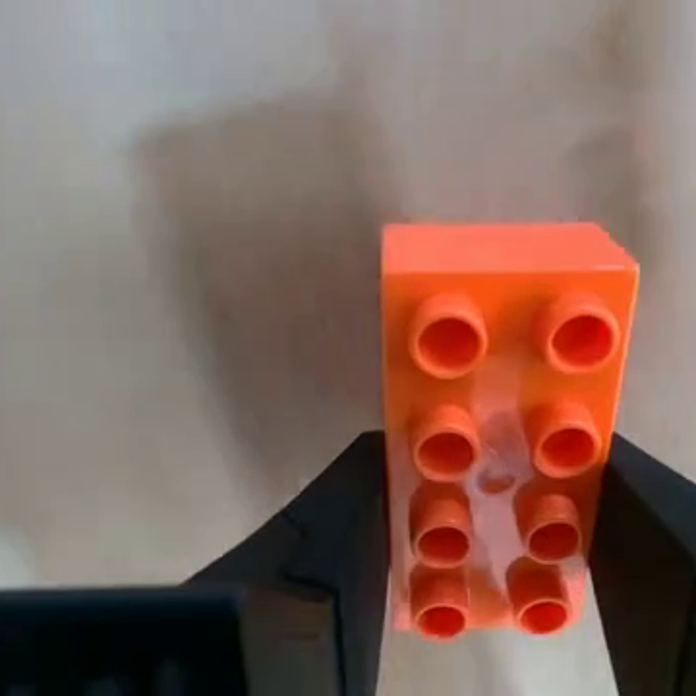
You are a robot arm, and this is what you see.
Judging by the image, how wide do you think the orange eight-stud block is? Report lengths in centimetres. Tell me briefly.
3.1 centimeters, roughly.
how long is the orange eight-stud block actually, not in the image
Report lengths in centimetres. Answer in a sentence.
It's 6.2 centimeters long.
